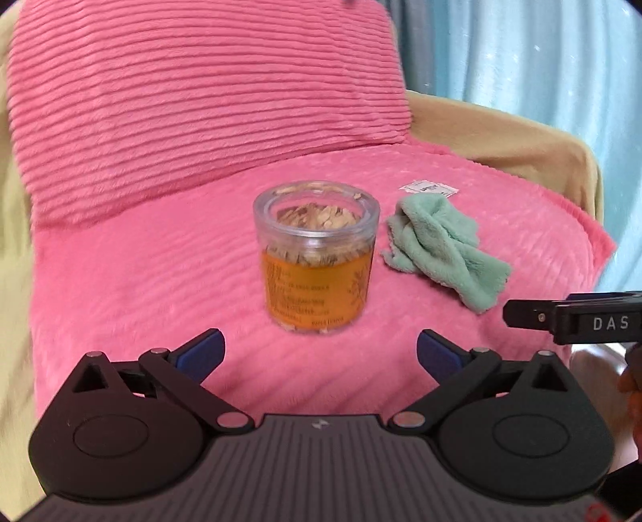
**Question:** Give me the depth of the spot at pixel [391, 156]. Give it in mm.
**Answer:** Roughly 570 mm.

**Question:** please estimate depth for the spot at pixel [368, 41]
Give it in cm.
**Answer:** Depth: 54.0 cm.

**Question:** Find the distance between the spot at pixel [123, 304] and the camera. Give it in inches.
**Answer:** I'd estimate 9.1 in.

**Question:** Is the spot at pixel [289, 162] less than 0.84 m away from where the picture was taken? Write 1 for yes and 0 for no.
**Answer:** 1

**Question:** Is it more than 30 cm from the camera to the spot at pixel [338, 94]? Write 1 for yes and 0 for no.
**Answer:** 1

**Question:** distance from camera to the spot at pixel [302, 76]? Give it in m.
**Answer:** The depth is 0.468 m.

